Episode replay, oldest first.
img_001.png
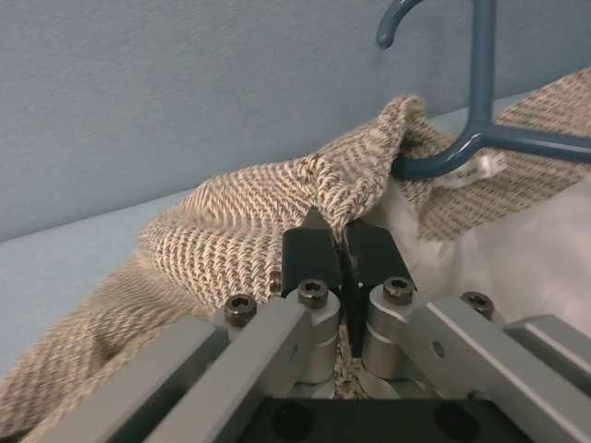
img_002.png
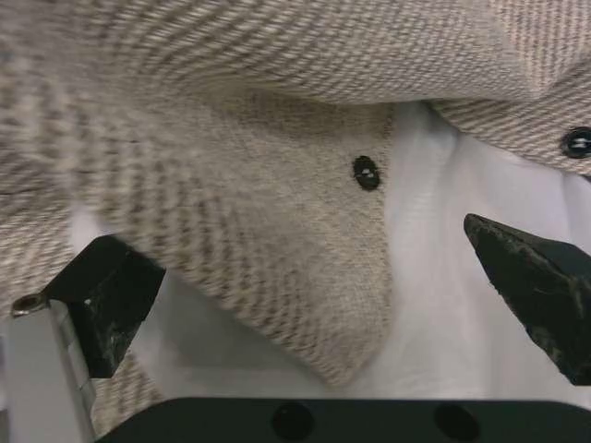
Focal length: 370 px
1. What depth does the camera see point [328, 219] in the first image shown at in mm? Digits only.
185
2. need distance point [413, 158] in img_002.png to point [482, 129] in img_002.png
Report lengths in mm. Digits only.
46
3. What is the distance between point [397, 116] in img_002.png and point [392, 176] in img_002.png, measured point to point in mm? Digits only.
38
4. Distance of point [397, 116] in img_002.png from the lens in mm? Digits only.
206
